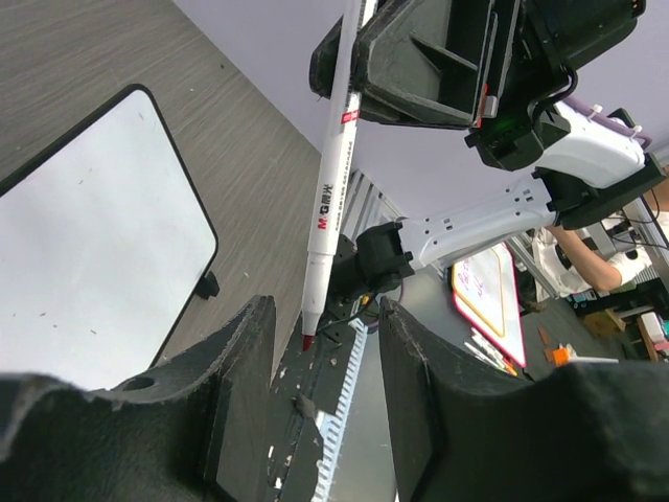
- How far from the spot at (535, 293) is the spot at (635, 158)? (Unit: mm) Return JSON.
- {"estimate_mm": 1259}
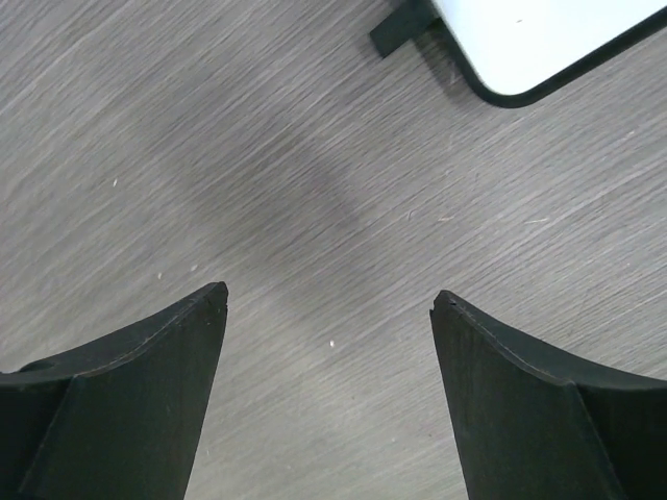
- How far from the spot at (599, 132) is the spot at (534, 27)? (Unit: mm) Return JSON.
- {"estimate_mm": 75}
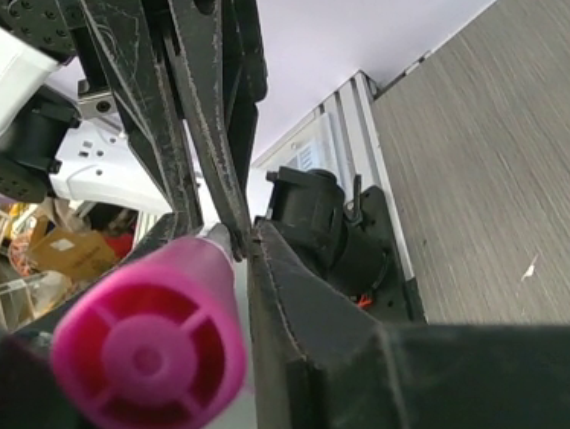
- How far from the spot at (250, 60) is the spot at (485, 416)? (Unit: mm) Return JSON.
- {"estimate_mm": 210}
